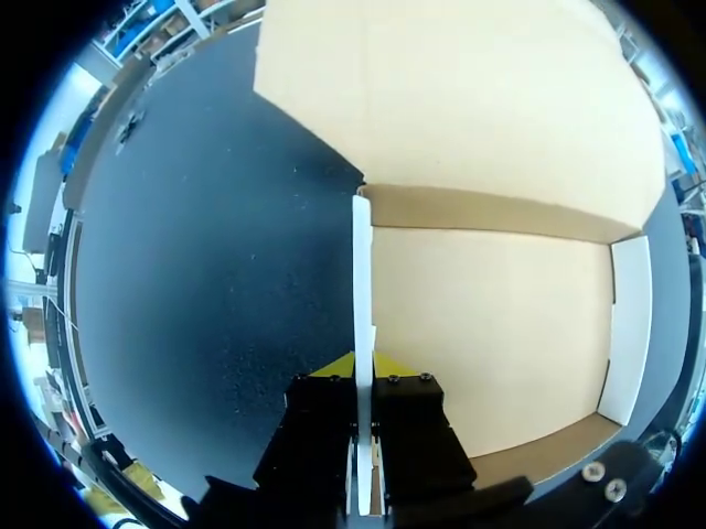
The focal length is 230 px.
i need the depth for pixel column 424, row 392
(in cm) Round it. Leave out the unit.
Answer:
7
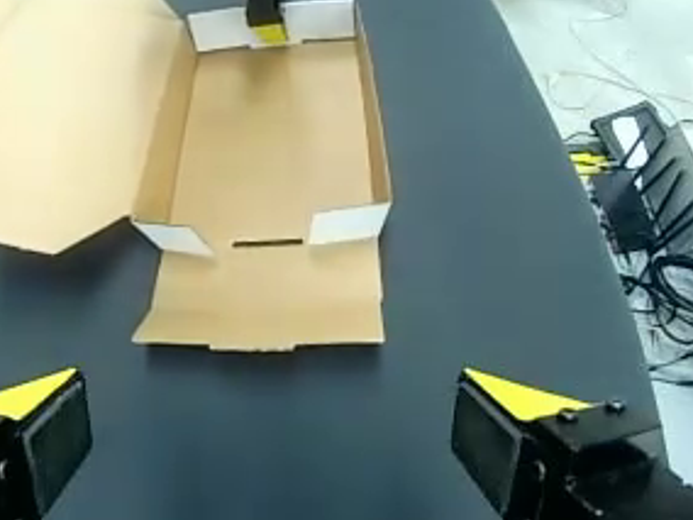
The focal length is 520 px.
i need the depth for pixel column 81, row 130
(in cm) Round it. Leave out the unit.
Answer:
29
